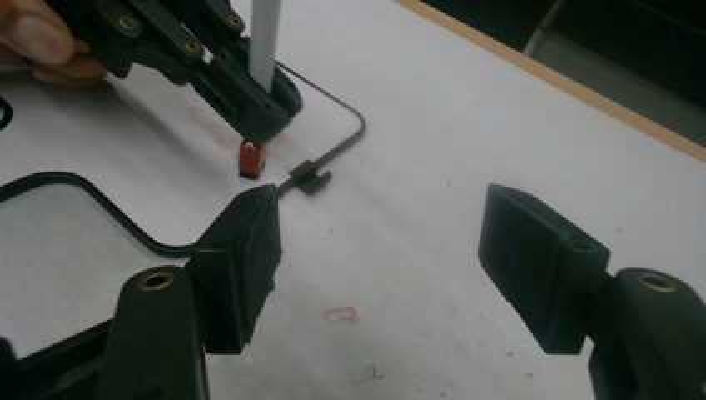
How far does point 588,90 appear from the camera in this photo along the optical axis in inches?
15.91

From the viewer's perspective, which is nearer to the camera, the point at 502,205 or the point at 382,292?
the point at 502,205

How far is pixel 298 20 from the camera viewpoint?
1.121 ft

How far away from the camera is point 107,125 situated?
200 millimetres

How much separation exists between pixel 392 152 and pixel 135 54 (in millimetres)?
155

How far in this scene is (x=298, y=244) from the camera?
7.16 inches

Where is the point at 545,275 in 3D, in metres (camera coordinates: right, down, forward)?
(0.041, 0.016, 0.076)

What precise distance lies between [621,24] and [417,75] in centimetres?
140.2

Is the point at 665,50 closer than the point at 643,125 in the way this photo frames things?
No

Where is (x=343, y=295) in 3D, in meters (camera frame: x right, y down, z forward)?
(-0.004, 0.045, 0.170)

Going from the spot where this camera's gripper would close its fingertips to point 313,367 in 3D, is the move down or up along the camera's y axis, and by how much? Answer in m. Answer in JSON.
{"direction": "down", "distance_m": 0.061}

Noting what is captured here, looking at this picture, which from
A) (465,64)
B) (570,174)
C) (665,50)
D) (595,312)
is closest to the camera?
(595,312)

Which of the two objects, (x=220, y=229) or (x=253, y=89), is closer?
(x=220, y=229)

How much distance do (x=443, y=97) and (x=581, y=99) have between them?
181 mm

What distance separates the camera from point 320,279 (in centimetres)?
17.2

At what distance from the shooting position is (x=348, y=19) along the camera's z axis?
36.9cm

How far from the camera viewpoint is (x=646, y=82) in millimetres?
1311

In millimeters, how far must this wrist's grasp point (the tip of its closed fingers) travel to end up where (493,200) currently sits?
34

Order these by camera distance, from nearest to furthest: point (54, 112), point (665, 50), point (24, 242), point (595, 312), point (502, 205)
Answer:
1. point (595, 312)
2. point (502, 205)
3. point (24, 242)
4. point (54, 112)
5. point (665, 50)

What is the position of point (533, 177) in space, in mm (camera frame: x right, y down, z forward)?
(133, -16, 266)

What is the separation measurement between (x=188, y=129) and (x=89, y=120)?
52 mm

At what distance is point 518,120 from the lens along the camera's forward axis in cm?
31.5

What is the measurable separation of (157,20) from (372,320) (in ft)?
0.511

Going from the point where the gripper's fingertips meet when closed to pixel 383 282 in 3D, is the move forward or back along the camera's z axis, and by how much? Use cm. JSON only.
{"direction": "forward", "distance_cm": 6.7}

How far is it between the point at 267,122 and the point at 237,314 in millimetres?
108

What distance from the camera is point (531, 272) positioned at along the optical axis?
0.265 ft

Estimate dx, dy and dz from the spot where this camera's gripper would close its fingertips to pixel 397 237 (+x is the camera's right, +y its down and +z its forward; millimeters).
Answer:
(16, 14, 88)
